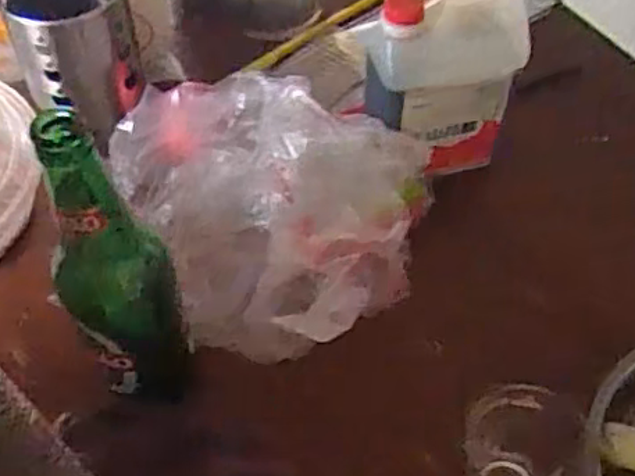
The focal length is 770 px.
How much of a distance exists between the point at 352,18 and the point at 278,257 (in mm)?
342

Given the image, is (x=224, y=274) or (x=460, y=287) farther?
(x=460, y=287)

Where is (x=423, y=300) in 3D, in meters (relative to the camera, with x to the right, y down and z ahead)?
(0.126, 0.075, 0.919)

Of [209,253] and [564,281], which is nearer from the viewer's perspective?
[209,253]

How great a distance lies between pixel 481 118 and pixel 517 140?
0.20 meters

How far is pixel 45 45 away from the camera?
0.58 m

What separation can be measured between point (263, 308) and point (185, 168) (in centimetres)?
14.1

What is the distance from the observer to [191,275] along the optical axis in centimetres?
62.1

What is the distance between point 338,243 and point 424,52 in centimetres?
16.8

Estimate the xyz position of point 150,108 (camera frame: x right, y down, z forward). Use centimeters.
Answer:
(-12.9, -10.0, 60.3)

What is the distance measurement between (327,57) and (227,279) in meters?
0.26

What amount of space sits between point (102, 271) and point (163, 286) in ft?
0.13

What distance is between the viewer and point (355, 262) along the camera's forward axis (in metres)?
0.52

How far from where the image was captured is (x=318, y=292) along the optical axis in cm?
52.1

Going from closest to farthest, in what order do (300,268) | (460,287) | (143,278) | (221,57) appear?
(143,278) < (300,268) < (221,57) < (460,287)

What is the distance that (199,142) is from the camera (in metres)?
0.62

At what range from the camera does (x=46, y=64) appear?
59.8 centimetres

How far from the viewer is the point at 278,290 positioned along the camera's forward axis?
55.7 cm

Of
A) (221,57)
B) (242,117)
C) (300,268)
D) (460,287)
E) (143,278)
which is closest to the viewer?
(143,278)

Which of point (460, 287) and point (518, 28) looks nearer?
point (518, 28)

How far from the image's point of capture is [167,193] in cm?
60.3

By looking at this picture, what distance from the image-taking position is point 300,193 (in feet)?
1.89

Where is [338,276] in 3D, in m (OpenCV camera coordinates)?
(0.014, 0.026, 0.520)
